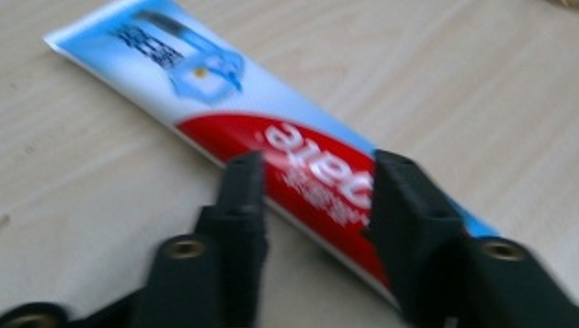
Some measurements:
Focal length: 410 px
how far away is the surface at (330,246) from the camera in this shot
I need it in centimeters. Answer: 14.1cm
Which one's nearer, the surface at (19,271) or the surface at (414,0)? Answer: the surface at (19,271)
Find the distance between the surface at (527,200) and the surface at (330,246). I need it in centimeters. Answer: 8.9cm
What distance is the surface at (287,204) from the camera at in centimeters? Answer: 14.4cm
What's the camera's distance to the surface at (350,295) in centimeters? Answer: 14.3cm
